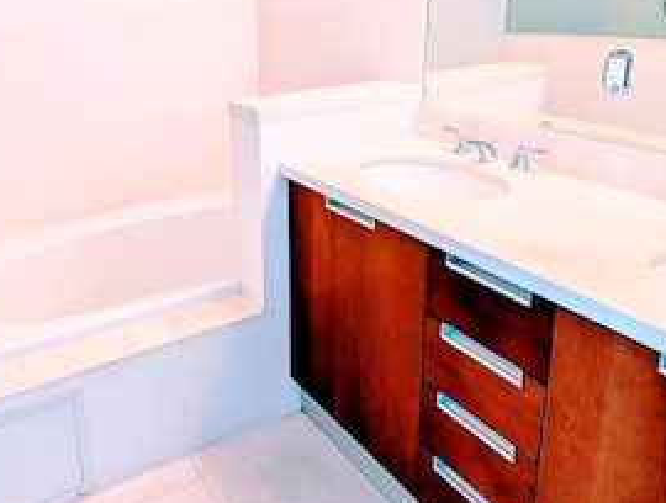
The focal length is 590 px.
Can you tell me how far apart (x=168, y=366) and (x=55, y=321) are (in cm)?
34

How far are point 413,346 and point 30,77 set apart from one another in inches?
62.5

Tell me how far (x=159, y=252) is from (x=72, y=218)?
0.37m

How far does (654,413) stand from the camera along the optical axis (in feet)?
3.38

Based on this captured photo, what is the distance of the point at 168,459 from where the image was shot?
1.77 meters

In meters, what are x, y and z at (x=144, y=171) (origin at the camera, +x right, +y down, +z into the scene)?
(-0.80, -0.34, 2.34)

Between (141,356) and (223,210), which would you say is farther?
(223,210)

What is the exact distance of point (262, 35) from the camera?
241 centimetres

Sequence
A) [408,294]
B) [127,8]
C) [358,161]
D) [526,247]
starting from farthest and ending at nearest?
[127,8] > [358,161] > [408,294] > [526,247]

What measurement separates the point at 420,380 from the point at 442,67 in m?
0.96

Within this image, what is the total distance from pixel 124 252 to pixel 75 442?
0.84 m

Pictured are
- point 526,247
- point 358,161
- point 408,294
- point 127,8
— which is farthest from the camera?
point 127,8

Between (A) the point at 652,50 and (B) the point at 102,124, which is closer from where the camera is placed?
(A) the point at 652,50

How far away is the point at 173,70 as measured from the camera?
2262mm

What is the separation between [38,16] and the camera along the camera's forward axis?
184 centimetres

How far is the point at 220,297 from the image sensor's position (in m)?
1.81

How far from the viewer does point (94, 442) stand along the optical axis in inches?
62.4

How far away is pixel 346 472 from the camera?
1.85 meters

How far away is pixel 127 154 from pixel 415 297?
1420mm

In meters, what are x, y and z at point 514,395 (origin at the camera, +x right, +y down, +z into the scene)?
(0.31, 0.24, 1.25)

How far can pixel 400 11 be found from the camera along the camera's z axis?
1.86 m

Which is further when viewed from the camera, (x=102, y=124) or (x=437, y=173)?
(x=102, y=124)

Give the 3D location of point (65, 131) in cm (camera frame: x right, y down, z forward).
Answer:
(-104, -46, 206)
